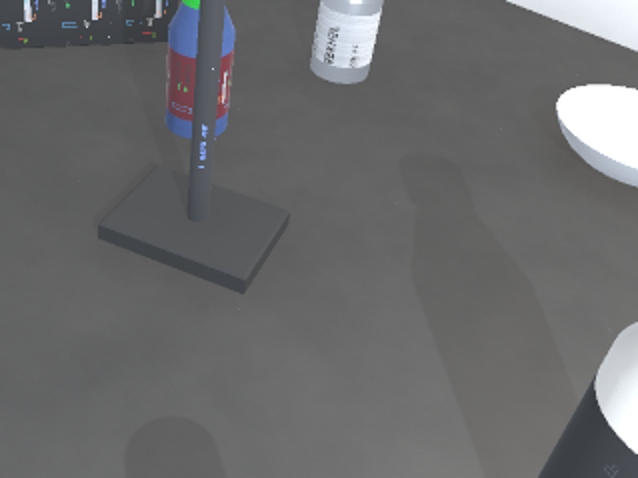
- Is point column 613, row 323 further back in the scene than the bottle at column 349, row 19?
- No.
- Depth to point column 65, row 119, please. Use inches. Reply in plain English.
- The distance between the lens and point column 65, row 119 is 20.5 inches.
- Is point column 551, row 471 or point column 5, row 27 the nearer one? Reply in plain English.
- Of point column 551, row 471 and point column 5, row 27, the lower depth value goes to point column 551, row 471.
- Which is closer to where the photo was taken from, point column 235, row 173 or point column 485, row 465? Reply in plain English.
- Point column 235, row 173 and point column 485, row 465 differ in depth, and the closer of them is point column 485, row 465.
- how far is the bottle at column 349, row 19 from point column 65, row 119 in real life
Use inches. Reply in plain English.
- The vector from point column 65, row 119 to the bottle at column 349, row 19 has a length of 9.4 inches.
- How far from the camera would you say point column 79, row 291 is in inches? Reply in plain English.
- The range from the camera to point column 79, row 291 is 15.7 inches.
